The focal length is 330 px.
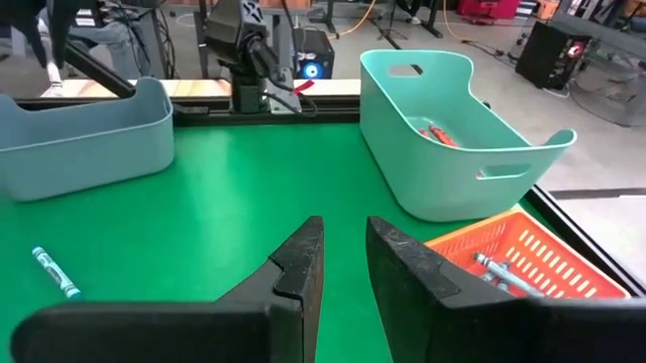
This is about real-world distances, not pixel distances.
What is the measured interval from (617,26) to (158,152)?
384.7cm

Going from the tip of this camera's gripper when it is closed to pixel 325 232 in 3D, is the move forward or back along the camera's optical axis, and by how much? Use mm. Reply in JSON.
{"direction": "forward", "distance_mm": 261}

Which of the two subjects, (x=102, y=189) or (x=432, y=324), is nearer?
(x=432, y=324)

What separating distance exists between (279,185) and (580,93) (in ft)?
11.617

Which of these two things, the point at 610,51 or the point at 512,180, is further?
the point at 610,51

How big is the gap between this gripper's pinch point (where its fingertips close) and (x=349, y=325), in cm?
21.0

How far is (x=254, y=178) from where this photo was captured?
17.20 inches

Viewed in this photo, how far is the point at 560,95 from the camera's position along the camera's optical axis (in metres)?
2.913

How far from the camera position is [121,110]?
46.7cm

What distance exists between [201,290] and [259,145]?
9.86 inches

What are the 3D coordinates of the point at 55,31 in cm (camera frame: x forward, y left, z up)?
(30.8, 25.2, 14.0)

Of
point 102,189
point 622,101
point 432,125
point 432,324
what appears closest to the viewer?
point 432,324

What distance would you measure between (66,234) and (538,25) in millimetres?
3713

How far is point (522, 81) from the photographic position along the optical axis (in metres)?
3.111

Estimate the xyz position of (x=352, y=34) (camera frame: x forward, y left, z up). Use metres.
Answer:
(3.752, -0.356, 1.655)

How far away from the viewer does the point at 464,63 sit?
510mm

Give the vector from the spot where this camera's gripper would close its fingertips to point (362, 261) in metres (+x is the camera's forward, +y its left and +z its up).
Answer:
(0.233, -0.032, -0.067)

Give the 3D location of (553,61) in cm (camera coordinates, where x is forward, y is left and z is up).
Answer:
(279.3, -199.4, 101.7)

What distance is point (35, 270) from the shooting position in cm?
30.6

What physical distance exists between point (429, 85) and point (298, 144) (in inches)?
9.51

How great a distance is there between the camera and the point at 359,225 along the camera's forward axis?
38.3 cm

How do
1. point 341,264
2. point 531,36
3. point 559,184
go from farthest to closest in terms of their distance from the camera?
point 531,36 > point 559,184 > point 341,264

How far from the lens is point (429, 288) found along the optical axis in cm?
6.3

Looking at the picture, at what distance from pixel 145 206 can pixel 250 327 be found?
0.401m

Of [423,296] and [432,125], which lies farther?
[432,125]

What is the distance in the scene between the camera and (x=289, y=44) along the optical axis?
4.715 ft

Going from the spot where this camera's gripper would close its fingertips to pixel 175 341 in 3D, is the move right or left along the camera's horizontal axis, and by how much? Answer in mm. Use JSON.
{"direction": "left", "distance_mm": 26}
